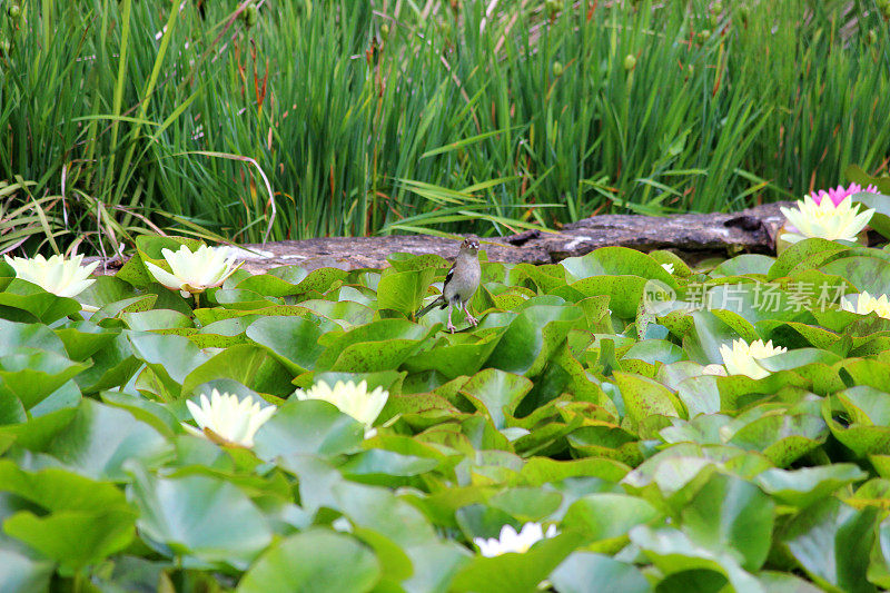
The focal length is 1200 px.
1. The white water lily at pixel <826, 220> — how long is it in m? Leave out the unit.
0.12
2. What's your best estimate of how long the water lily at pixel <195, 268> is in m? Leave out the unit.
0.11
3. which one closer to camera, the bird at pixel <460, 283> or the white water lily at pixel <826, 220>?
bird
